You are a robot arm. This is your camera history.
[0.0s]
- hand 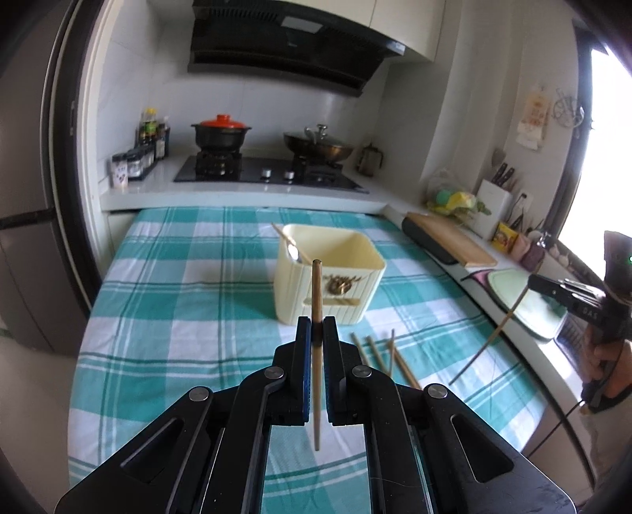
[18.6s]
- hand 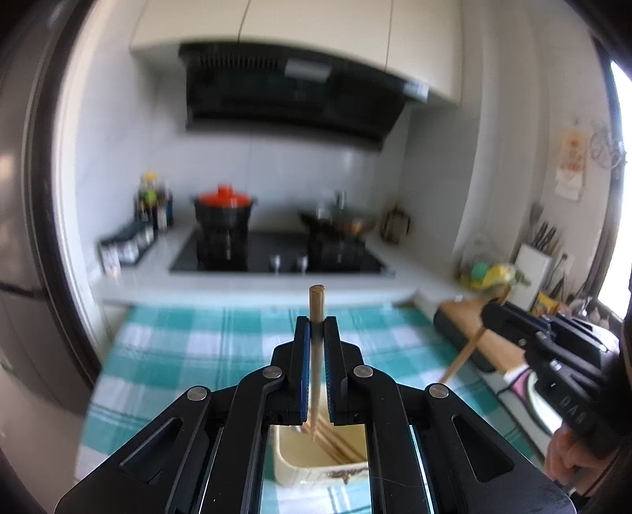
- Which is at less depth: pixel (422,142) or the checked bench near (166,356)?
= checked bench near (166,356)
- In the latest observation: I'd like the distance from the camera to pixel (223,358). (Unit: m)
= 0.469
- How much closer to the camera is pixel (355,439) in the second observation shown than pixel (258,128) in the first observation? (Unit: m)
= 0.797
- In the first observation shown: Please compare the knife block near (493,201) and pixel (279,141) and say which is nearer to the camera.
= knife block near (493,201)
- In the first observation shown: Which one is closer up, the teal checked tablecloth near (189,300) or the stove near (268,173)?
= teal checked tablecloth
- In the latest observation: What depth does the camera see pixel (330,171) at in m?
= 1.116
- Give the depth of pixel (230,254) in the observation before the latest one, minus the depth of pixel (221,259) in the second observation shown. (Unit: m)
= -0.227
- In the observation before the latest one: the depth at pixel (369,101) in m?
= 1.175
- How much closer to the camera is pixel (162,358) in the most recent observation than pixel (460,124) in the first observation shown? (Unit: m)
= 0.468
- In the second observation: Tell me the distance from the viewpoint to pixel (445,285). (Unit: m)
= 0.822
